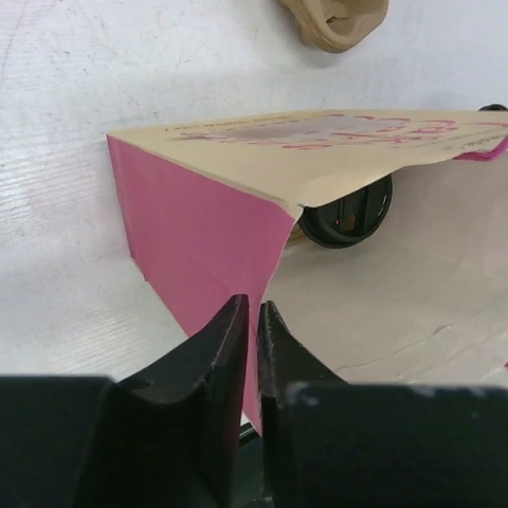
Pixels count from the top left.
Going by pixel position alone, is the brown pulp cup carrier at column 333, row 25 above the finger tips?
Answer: Yep.
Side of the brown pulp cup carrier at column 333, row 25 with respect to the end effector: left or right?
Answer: Hmm, right.
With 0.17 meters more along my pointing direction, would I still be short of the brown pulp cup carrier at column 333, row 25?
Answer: yep
